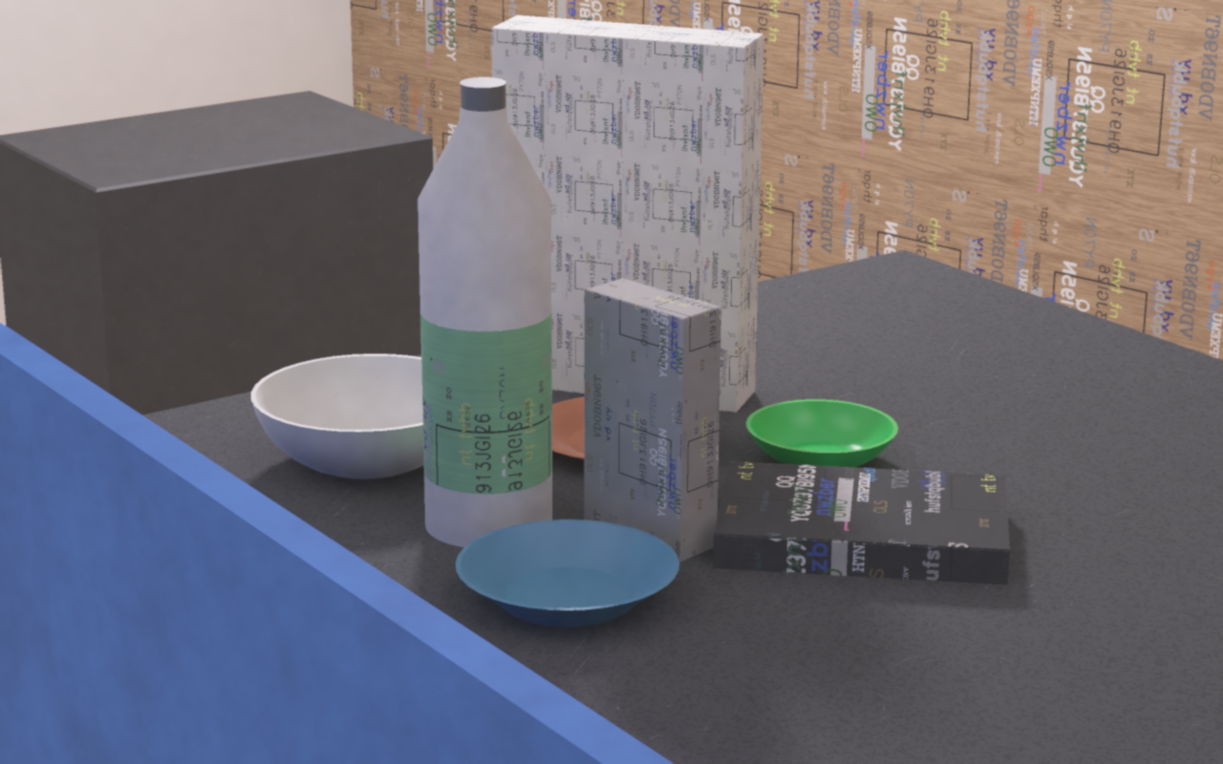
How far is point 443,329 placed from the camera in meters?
1.609

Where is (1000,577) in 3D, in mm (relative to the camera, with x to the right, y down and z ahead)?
(255, 128, 1599)

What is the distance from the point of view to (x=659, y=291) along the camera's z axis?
1628 millimetres

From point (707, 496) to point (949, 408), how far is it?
34.9cm

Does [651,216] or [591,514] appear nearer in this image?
[591,514]

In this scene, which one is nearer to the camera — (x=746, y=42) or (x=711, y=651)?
(x=711, y=651)

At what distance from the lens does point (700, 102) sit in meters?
1.831

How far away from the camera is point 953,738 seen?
1399 millimetres

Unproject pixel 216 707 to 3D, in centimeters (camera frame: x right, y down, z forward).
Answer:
(-17.9, 14.7, 110.6)

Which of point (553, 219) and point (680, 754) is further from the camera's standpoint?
point (553, 219)

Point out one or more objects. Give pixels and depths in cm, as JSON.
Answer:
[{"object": "box", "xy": [643, 170], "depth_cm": 186.4}, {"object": "bottle", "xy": [485, 328], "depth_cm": 160.0}]

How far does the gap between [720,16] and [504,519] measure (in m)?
3.286

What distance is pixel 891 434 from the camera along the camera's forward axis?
1.785 meters

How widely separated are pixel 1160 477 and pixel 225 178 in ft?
6.630

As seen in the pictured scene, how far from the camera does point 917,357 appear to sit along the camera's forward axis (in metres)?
2.031

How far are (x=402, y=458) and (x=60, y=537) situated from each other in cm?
52.5

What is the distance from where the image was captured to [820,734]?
55.23 inches

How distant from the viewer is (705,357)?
5.247 feet
